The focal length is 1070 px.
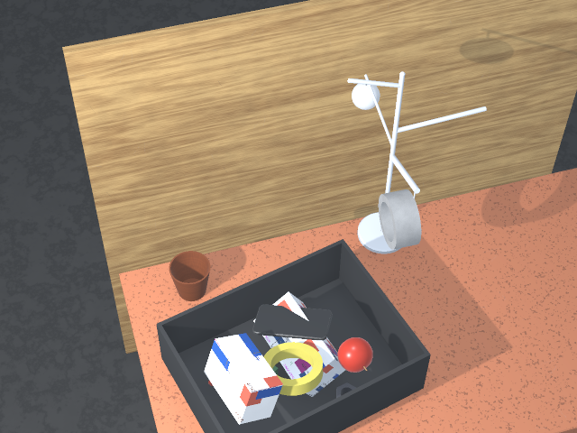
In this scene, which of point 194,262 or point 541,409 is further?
point 194,262

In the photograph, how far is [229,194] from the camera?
8.618 feet

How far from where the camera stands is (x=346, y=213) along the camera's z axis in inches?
111.32

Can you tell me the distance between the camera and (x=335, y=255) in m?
2.09

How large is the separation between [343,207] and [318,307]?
72.6 centimetres

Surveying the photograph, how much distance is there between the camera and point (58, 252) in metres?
3.25

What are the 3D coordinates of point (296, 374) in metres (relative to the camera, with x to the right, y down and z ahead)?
(0.014, 0.288, 1.943)

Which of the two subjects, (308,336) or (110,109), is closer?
(308,336)

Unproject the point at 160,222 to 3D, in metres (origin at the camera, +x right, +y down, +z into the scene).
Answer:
(-0.317, 0.014, 2.631)

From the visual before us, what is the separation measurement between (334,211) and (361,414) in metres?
0.94

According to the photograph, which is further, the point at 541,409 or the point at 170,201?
the point at 170,201

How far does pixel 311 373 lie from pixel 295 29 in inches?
30.88

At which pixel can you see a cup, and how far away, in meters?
[190, 274], 2.147 meters

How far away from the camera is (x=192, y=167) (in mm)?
2512

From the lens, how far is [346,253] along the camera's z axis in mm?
2067

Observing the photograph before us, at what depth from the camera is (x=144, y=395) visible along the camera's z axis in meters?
2.95

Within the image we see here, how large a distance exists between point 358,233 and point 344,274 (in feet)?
0.43

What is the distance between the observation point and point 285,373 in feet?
6.62
